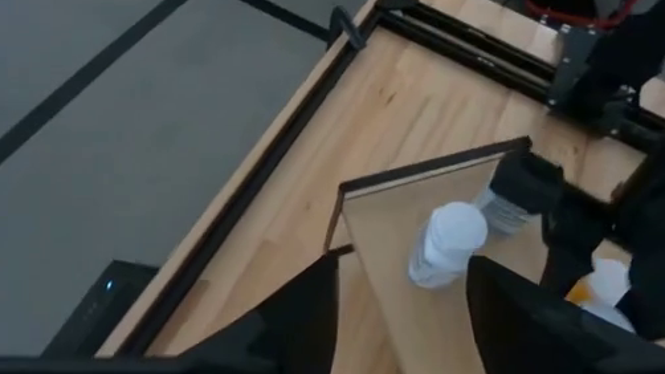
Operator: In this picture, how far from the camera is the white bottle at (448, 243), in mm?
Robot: Depth: 293 millimeters.
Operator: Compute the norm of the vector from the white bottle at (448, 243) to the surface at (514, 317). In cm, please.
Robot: It comes to 22.2 centimeters.
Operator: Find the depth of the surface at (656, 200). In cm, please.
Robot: Approximately 19.5 centimeters.
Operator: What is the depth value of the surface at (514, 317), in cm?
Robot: It's about 7.6 centimeters away.
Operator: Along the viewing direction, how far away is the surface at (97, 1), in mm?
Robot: Depth: 1825 millimeters.
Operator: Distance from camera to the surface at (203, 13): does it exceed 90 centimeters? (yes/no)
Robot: yes
